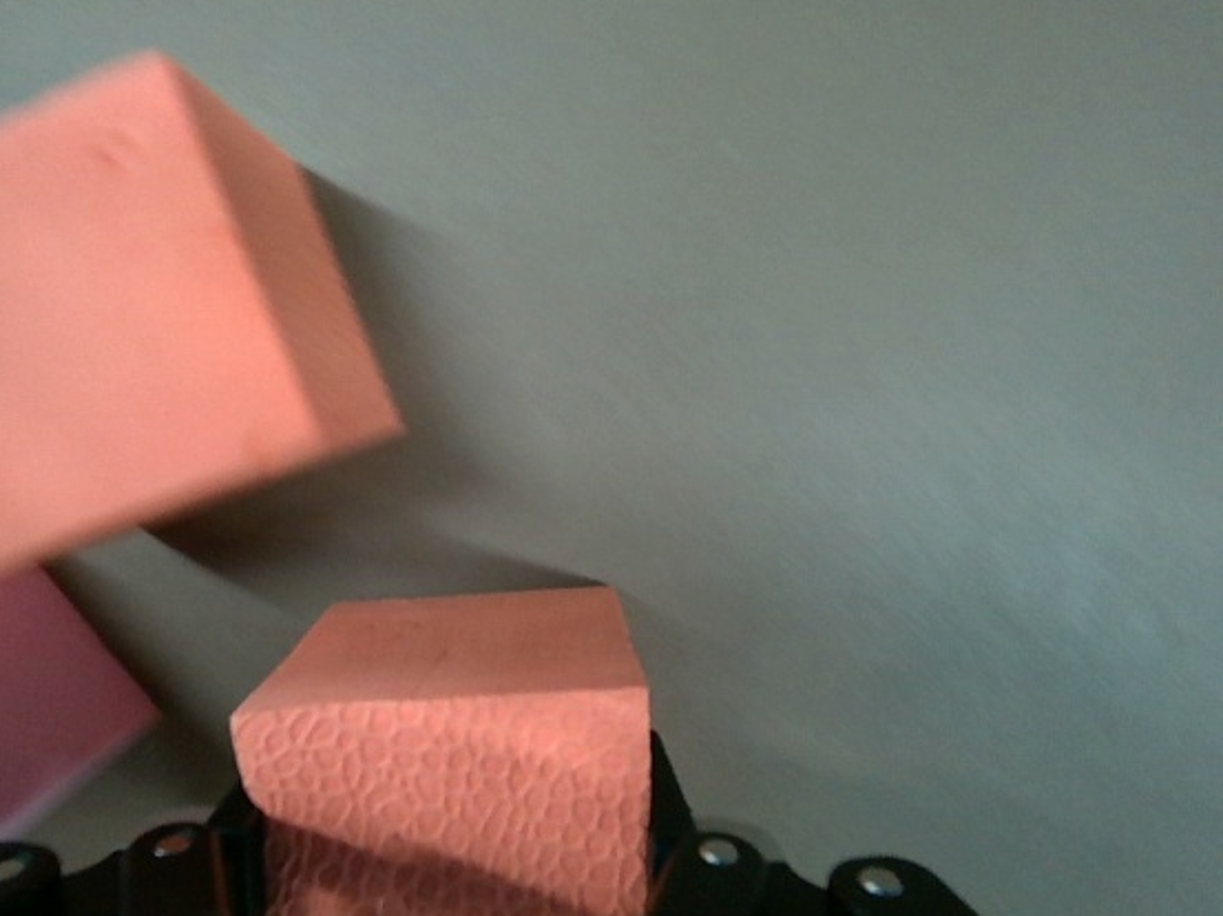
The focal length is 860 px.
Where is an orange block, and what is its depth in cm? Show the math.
Pixel: (85, 306)
Edges: (9, 114), (168, 515)
Size in pixels = sqrt((168 - 9)^2 + (515 - 114)^2) = 431 px
Real size: about 6.1 cm
Depth = focal length * real size / size in pixels = 860 * 6.1 / 431 = 12.2 cm
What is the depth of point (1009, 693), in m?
0.180
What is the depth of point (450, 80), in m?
0.175
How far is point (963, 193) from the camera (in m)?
0.173
